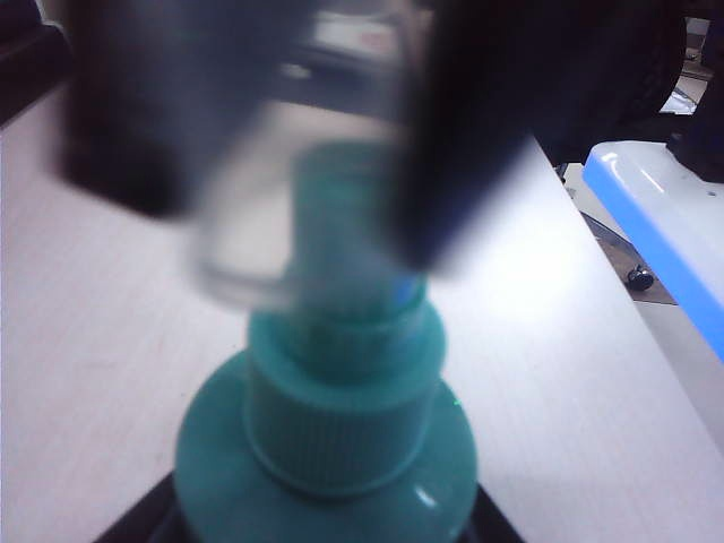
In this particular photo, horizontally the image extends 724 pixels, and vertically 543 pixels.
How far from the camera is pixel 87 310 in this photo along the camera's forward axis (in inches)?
7.04

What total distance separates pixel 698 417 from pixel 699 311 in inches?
2.89

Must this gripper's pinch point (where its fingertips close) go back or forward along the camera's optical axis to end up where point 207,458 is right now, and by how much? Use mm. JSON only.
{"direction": "back", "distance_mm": 25}

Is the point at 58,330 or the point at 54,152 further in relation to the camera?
the point at 54,152

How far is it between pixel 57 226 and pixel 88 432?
0.333 feet

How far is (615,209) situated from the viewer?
0.29 meters

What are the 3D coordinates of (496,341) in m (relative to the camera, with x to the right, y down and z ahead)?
(0.047, 0.026, 0.193)

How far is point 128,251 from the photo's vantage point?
0.20 meters

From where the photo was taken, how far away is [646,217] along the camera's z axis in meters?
0.27

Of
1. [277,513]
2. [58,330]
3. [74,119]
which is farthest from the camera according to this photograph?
[74,119]

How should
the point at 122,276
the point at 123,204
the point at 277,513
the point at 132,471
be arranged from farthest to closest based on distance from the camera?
the point at 123,204, the point at 122,276, the point at 132,471, the point at 277,513

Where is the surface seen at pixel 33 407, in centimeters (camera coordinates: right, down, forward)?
(-9.8, 3.9, 14.9)

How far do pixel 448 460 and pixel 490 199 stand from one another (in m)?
0.21

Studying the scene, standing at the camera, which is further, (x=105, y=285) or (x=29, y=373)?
(x=105, y=285)

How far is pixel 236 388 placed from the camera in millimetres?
77

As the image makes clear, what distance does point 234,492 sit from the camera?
6.7 cm

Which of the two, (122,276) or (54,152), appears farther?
(54,152)

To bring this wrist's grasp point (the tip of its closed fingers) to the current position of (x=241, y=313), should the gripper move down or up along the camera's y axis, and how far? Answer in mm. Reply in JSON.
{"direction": "up", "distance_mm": 23}

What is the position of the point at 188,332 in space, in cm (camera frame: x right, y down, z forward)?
(-6.3, 2.0, 17.7)

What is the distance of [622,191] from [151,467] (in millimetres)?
266

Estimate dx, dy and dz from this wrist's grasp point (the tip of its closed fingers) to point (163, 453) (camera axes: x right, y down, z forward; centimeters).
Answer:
(-4.9, 1.2, 4.9)

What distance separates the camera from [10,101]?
0.27 m

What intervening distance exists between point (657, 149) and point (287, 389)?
32.3cm

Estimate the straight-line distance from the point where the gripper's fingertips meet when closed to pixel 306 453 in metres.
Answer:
0.04

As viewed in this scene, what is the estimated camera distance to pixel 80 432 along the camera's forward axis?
0.14 meters

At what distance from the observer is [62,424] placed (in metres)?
0.15

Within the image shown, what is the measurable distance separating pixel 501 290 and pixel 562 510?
3.59 inches
